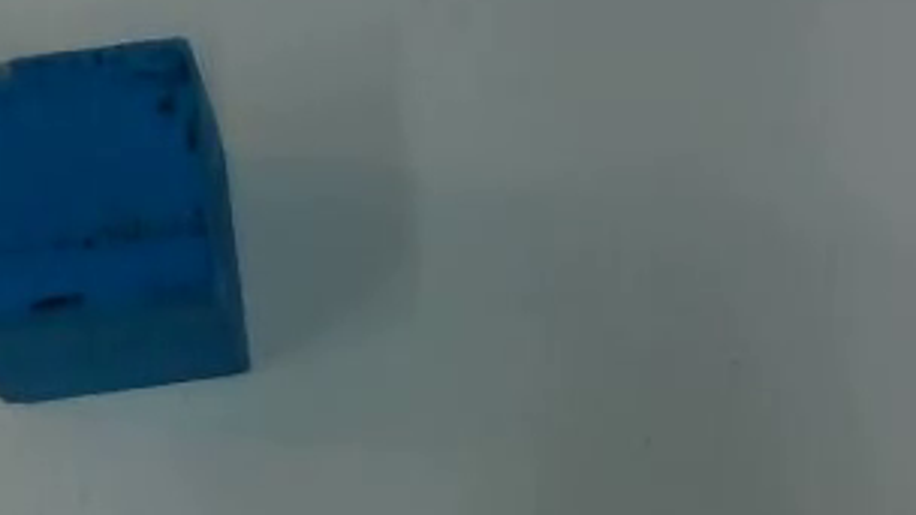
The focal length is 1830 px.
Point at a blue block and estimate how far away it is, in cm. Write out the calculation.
Pixel: (76, 167)
Edges: (57, 56), (99, 391)
Apparent span = √((99 − 57)² + (391 − 56)²) = 338 px
True span ≈ 6.4 cm
Depth = focal length × true span / apparent span = 1830 × 6.4 / 338 = 34.7 cm
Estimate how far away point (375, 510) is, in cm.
35.8
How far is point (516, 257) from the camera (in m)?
0.370
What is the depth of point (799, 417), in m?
0.360
